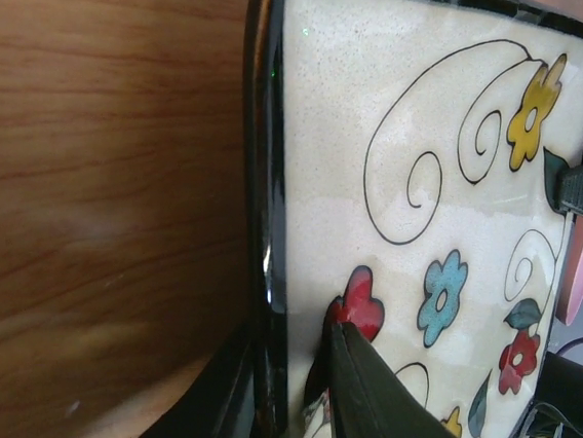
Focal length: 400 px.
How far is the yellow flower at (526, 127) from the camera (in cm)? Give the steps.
Physical span: about 4.3 cm
Endpoints: (511, 168), (550, 68)
Span in the image = sqrt((550 - 511)^2 + (168 - 68)^2) = 107 px
Distance from the camera = focal length * physical span / span in the image = 400 * 4.3 / 107 = 16.1 cm
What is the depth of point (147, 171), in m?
0.080
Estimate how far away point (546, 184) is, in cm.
18.7
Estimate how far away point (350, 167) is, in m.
0.091
